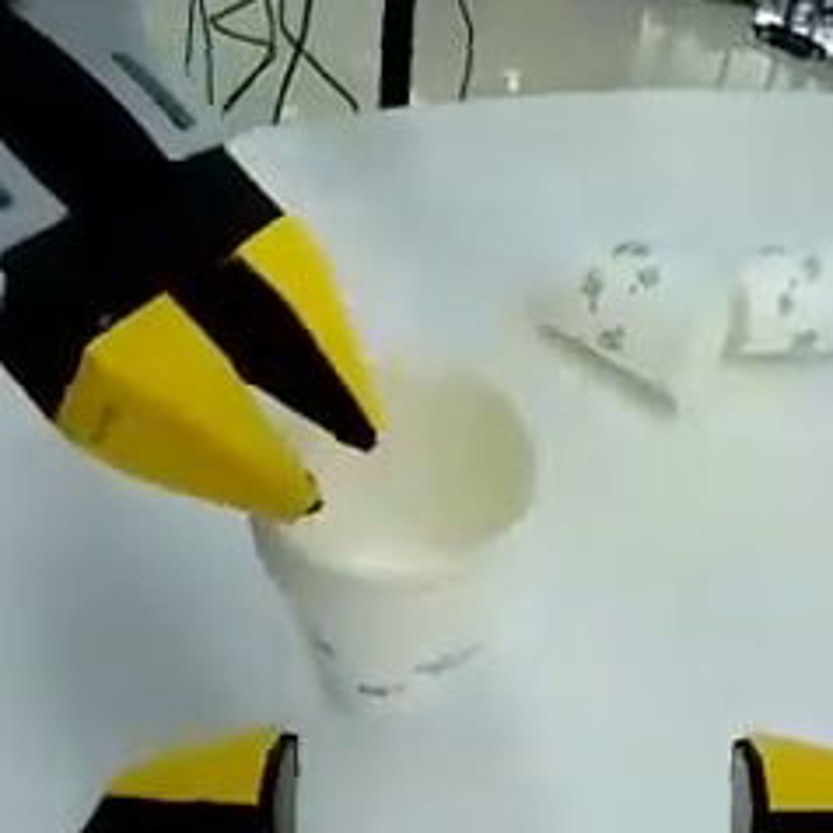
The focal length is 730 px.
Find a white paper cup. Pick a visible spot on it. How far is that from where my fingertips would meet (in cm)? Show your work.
Where the fingertips would meet: pixel (571, 676), depth ≈ 12.8 cm
White paper cup: pixel (383, 642), depth ≈ 18.1 cm
Forward = object depth - fingertip depth = 18.1 - 12.8 = 5.3 cm
Right of the fingertips ≈ -4.5 cm
Down from the fingertips ≈ 1.4 cm
Distance = √(forward² + right² + down²) = √(5.3² + (-4.5)² + 1.4²) = 7.1 cm
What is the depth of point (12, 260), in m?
0.10
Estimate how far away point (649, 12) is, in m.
3.85
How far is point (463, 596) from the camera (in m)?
0.17
